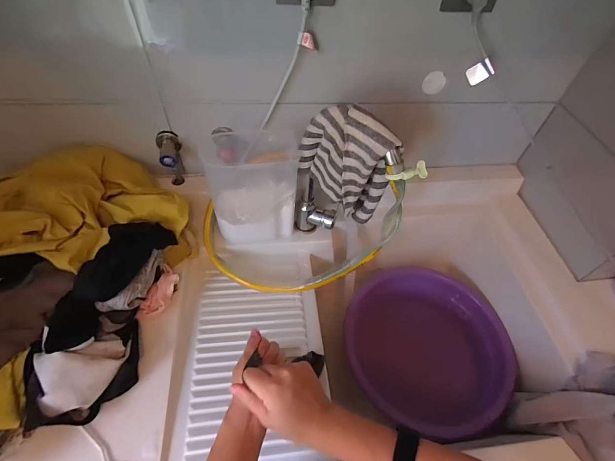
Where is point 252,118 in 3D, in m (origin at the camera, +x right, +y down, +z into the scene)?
(-0.104, -0.214, 0.644)

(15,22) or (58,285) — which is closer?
(58,285)

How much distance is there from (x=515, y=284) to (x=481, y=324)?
0.363 feet

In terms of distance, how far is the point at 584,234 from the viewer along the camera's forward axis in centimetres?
63.2

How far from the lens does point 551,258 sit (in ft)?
2.23

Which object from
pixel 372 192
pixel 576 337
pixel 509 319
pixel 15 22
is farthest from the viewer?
pixel 15 22

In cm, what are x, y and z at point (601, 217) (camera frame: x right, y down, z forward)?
(54.8, -2.4, 60.0)

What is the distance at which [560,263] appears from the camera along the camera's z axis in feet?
2.20

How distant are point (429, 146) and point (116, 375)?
0.76 metres

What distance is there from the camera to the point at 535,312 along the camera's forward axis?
63.0 centimetres

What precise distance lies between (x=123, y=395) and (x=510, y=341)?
2.352ft

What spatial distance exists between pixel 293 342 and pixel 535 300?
0.48 metres

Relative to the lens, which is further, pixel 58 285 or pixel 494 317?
pixel 494 317

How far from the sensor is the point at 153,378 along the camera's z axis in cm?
52.0

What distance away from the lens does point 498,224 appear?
28.89 inches

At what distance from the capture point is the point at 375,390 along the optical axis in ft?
2.12

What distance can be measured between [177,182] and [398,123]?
47.9 centimetres

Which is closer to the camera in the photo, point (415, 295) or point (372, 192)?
point (372, 192)

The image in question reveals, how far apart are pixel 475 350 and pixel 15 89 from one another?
1.46 meters

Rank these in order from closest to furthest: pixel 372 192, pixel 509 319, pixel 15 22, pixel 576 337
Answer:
pixel 372 192, pixel 576 337, pixel 509 319, pixel 15 22

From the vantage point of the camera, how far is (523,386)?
62.8 centimetres

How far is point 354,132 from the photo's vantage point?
1.521 ft

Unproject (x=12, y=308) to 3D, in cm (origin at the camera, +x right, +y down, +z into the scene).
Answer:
(-44.4, 11.8, 51.4)
